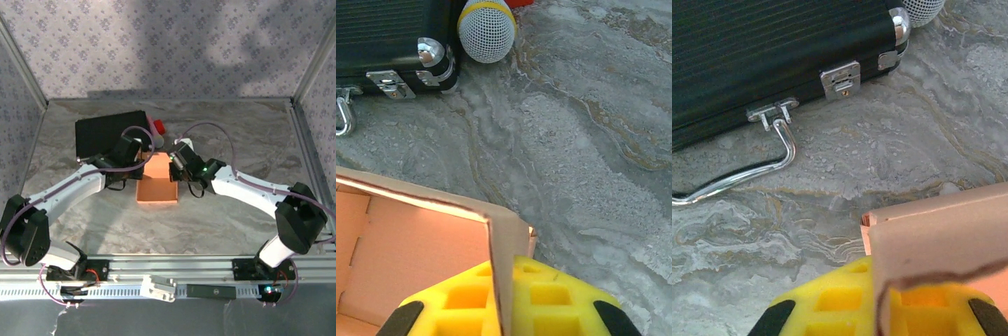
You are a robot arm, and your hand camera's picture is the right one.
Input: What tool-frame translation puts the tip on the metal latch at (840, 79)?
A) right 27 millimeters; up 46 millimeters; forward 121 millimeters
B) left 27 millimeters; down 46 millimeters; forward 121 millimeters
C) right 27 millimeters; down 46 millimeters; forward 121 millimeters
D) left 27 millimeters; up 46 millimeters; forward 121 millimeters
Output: D
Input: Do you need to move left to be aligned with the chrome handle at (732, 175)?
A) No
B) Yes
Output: B
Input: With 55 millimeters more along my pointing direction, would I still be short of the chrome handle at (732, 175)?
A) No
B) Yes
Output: B
